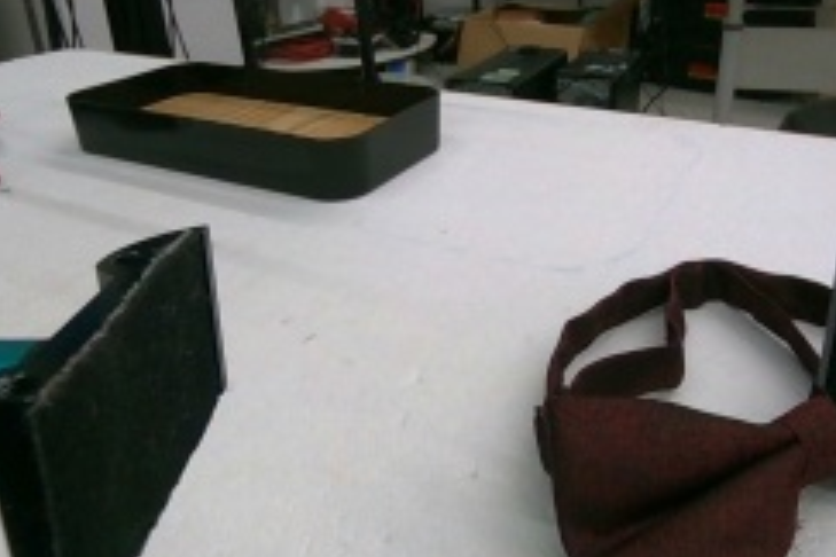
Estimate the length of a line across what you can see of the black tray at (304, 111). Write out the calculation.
Actual size ~ 20.3 cm
Edges: (72, 118), (436, 142)
Apparent size = sqrt((436 - 72)**2 + (142 - 118)**2) = 365 px
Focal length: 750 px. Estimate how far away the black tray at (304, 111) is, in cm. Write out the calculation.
Distance = focal length * actual size / apparent size = 750 * 20.3 / 365 = 41.7 cm
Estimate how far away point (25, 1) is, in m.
2.02
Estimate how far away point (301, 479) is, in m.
0.19
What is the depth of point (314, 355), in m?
0.23
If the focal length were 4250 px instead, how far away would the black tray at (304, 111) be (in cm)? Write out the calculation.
Distance = focal length * actual size / apparent size = 4250 * 20.3 / 365 = 236.4 cm
